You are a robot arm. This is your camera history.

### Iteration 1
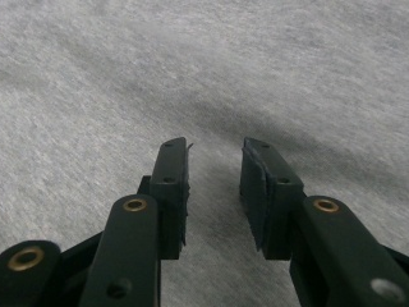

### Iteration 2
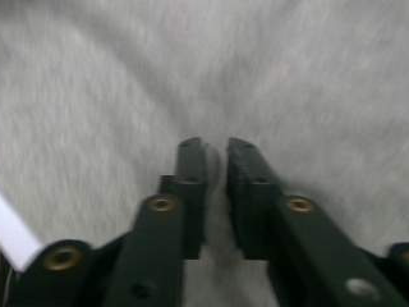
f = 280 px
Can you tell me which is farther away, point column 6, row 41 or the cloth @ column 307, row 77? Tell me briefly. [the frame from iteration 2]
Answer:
That's point column 6, row 41.
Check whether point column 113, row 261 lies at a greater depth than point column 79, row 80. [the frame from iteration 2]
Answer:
no

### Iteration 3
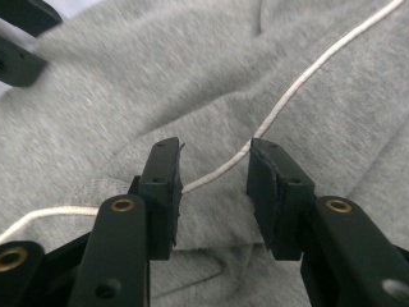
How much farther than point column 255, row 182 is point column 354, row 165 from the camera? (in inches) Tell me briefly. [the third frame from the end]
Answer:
Around 1.5 in, I think.
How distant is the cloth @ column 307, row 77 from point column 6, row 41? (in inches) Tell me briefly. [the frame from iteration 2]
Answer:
~6.1 in
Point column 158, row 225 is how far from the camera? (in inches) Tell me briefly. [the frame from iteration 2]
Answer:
2.5 in or so.
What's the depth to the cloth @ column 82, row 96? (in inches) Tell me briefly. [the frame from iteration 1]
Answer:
5.9 in from the camera.
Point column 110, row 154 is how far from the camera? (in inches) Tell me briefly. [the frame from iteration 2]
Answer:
Around 4.0 in.
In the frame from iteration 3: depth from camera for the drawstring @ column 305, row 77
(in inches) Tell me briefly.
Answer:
I'd estimate 5.5 in.
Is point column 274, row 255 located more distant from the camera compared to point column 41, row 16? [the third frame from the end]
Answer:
no
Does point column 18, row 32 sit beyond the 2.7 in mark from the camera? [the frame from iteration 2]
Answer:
yes
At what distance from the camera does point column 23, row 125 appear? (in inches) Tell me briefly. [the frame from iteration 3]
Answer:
Approximately 6.4 in.
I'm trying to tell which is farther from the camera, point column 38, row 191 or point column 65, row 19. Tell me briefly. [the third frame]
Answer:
Probably point column 65, row 19.
